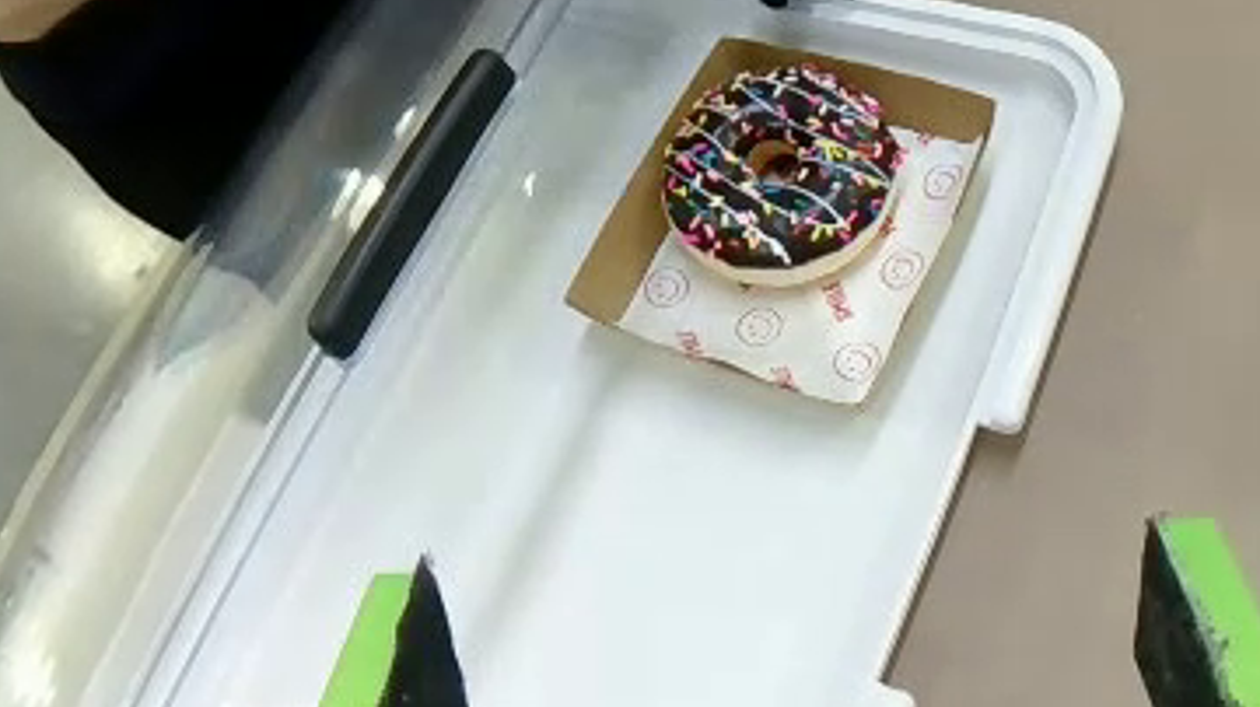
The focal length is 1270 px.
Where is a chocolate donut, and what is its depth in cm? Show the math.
Position in the image: (785, 159)
Edge pixels: (728, 274), (828, 73)
Size in pixels = sqrt((828 - 728)**2 + (274 - 73)**2) = 225 px
Real size ~ 9.2 cm
Distance from the camera = focal length * real size / size in pixels = 1270 * 9.2 / 225 = 51.9 cm
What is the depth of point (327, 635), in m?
0.461
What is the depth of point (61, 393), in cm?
169.1
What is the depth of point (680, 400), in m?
0.487
